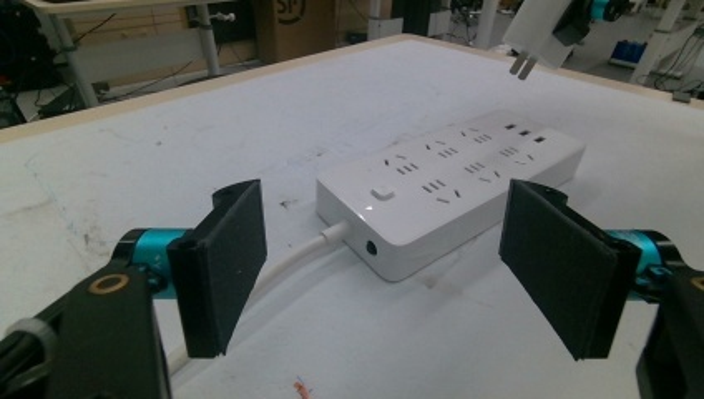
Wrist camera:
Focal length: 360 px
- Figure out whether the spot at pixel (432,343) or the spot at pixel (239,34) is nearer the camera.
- The spot at pixel (432,343)
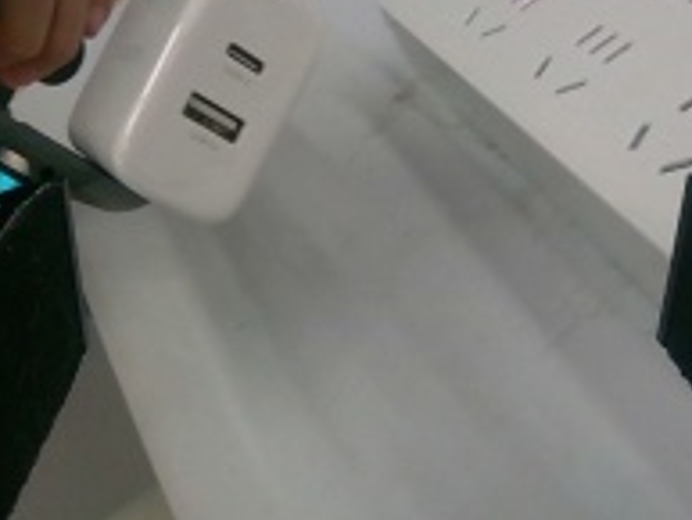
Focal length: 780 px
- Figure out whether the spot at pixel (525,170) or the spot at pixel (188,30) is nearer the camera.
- The spot at pixel (188,30)
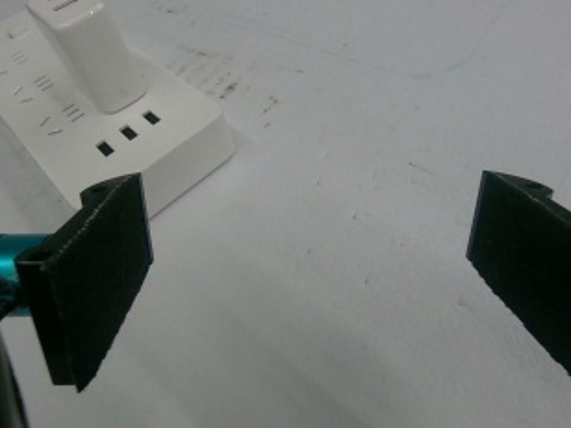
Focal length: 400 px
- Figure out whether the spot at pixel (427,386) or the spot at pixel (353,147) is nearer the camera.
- The spot at pixel (427,386)
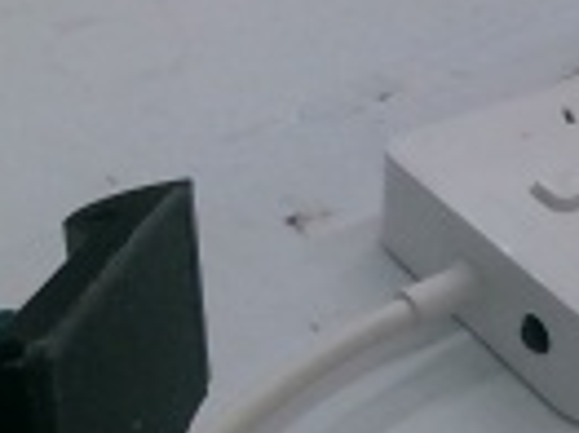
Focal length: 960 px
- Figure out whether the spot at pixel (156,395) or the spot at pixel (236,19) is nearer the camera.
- The spot at pixel (156,395)
